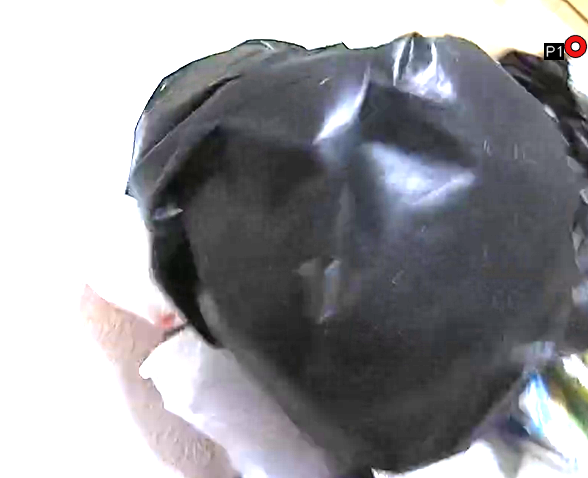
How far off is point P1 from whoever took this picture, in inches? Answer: 23.2
